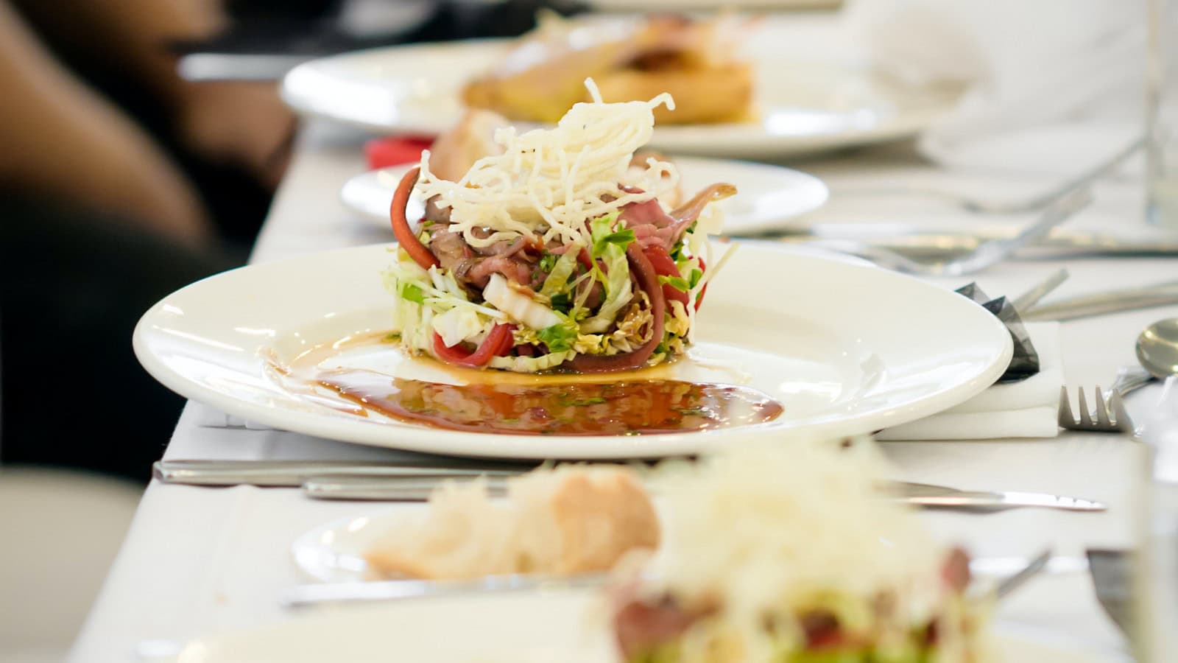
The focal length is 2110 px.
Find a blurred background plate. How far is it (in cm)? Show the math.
Position in the image: (777, 127)
Endpoints: (282, 85), (946, 109)
Apparent size = √((946 - 282)² + (109 - 85)²) = 664 px
True size ≈ 30.8 cm
Depth = focal length · true size / apparent size = 2110 · 30.8 / 664 = 97.9 cm
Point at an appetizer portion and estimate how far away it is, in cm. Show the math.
Position in the image: (555, 250)
Endpoints: (388, 288), (734, 191)
Apparent size = √((734 - 388)² + (288 - 191)²) = 359 px
True size ≈ 9.8 cm
Depth = focal length · true size / apparent size = 2110 · 9.8 / 359 = 57.6 cm
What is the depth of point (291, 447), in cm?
49.8
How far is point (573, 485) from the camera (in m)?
0.393
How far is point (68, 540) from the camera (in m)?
0.746
